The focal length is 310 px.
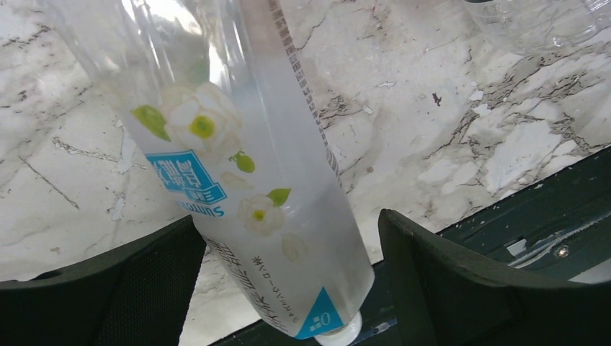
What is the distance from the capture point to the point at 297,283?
12.6 cm

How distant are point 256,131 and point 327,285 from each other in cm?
7.2

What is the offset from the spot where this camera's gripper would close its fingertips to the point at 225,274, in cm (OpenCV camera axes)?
(-4.3, 4.0, 3.9)

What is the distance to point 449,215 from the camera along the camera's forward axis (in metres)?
0.213

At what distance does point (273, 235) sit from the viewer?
11.5cm

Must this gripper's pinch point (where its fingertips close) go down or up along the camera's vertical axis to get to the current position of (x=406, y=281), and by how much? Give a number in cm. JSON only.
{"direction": "down", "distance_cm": 1.9}

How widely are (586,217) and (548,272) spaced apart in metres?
0.054

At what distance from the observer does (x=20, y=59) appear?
12.1 cm

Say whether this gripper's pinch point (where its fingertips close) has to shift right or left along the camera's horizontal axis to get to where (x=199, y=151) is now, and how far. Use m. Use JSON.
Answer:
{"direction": "left", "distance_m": 0.027}

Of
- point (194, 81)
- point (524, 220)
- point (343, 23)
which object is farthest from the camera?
point (524, 220)

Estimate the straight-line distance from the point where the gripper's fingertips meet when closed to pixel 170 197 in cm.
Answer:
6.4

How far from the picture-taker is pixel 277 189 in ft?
0.353

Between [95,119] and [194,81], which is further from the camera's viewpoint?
[95,119]

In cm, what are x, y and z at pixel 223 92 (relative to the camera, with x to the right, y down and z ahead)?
(-2.5, -2.5, 9.2)

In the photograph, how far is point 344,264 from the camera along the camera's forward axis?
0.438 feet

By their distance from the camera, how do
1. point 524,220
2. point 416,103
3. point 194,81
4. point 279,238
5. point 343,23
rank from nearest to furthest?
point 194,81, point 279,238, point 343,23, point 416,103, point 524,220

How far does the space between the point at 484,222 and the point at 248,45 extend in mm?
209

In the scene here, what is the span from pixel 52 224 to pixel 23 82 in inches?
2.65

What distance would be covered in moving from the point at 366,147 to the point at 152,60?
117 mm

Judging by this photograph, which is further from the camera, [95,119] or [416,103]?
[416,103]

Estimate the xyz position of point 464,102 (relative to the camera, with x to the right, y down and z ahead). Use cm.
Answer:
(8.9, -4.2, 17.8)

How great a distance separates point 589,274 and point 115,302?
37.3 cm

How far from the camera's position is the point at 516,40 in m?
0.170

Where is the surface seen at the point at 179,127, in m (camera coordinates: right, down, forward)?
(-0.039, -0.015, 0.094)

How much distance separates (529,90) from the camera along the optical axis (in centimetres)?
18.5

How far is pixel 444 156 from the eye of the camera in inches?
7.51

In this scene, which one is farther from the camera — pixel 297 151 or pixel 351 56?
pixel 351 56
